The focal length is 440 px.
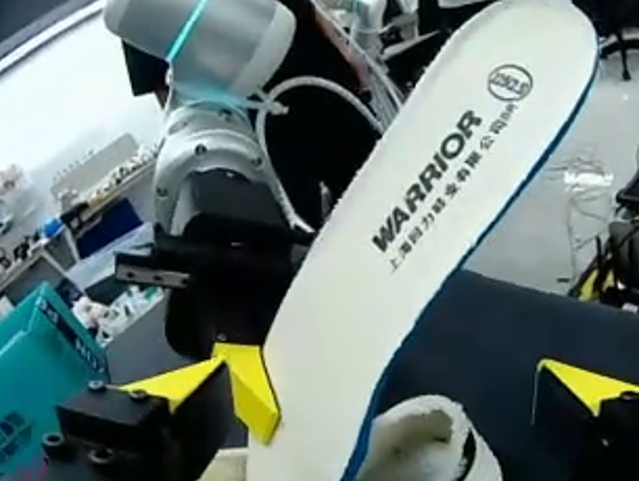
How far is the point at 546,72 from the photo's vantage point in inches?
3.93

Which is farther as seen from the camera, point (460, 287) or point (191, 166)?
point (460, 287)

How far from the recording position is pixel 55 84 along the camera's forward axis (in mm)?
3476

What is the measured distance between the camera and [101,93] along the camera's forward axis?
3695 mm

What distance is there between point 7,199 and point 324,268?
14.992 ft

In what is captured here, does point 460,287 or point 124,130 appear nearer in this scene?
point 460,287

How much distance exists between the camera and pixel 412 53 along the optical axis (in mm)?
2320

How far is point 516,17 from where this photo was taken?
0.116 metres

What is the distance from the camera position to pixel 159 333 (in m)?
0.577

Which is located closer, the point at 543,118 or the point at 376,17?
the point at 543,118

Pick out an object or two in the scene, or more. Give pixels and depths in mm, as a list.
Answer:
- insole (401, 241): 124 mm

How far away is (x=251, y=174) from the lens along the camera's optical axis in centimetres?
32.0

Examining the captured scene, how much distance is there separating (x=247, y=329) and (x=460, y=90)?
142 millimetres

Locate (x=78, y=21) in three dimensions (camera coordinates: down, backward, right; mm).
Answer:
(-1990, -3394, -2395)

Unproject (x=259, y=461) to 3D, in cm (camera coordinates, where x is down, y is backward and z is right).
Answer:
(8.6, -15.7, -2.6)

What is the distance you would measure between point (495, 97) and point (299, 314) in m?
0.100

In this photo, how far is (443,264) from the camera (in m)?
0.108

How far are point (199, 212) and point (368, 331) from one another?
0.149 metres
